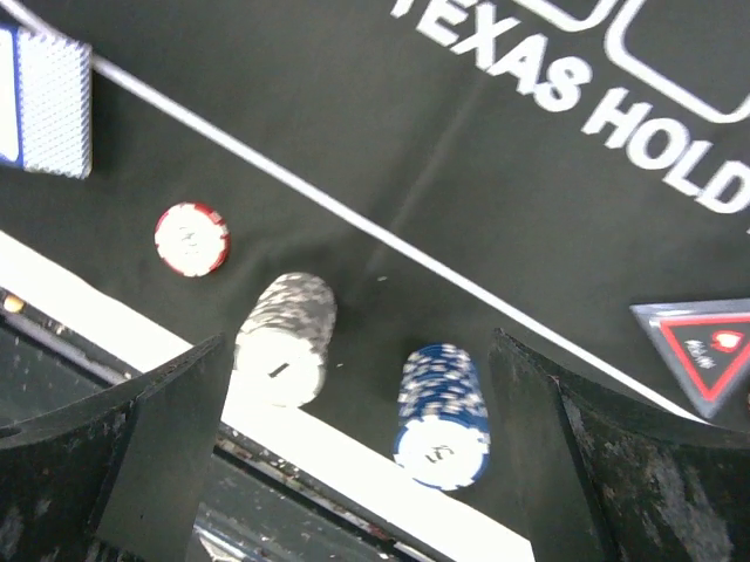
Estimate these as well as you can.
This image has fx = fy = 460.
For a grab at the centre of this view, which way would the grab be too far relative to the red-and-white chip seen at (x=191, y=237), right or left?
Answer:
right
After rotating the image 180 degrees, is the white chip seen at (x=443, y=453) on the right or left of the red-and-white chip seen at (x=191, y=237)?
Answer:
left
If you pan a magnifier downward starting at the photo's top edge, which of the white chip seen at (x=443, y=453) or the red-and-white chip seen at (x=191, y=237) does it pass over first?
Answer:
the red-and-white chip
